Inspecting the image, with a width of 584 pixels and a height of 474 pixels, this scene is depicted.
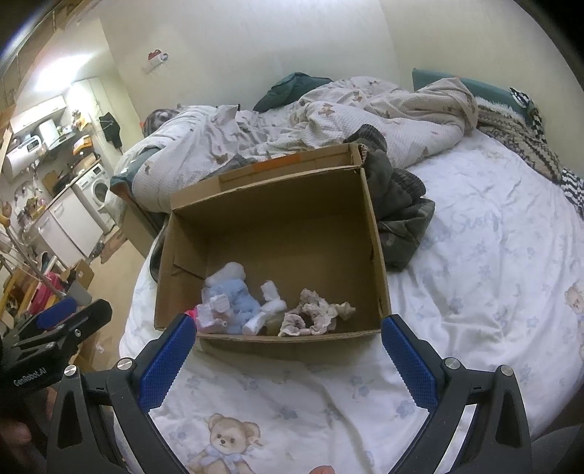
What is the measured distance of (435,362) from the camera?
63 mm

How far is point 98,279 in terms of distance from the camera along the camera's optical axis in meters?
1.494

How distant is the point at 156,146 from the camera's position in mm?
637

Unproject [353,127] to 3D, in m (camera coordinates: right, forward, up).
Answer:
(0.147, 0.446, 0.289)

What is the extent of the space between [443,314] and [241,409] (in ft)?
0.948

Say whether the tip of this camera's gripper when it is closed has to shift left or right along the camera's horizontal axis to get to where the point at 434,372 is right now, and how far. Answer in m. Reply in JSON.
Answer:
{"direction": "right", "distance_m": 0.050}

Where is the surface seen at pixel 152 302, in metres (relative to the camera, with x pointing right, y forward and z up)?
(-0.286, 0.394, -0.101)

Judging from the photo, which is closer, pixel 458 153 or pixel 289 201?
pixel 289 201

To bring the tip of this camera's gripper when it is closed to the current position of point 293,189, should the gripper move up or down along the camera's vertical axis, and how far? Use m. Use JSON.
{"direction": "up", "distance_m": 0.118}

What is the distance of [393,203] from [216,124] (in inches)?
29.95

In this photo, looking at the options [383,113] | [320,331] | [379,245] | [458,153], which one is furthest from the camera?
[383,113]

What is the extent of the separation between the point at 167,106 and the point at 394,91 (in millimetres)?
1614

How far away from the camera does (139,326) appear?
14.07 inches

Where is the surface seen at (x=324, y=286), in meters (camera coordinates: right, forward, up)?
(0.047, 0.304, -0.046)

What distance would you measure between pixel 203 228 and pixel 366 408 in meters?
0.360

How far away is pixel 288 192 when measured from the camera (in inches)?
11.25

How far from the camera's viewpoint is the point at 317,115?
0.497 m

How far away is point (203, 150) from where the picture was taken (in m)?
0.645

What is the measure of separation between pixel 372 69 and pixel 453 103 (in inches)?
43.63

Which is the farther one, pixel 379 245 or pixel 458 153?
pixel 458 153

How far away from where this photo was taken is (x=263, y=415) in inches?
8.57

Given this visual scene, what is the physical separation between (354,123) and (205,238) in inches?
16.61

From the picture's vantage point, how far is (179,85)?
120.0 centimetres

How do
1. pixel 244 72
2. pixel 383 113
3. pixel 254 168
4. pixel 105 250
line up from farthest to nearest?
pixel 105 250
pixel 244 72
pixel 383 113
pixel 254 168

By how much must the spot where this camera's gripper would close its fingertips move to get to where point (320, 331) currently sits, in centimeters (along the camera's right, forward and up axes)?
(3.2, 10.6, -5.0)

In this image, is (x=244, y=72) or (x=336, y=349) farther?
(x=244, y=72)

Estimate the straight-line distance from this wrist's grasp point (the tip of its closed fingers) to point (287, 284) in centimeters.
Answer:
19.3
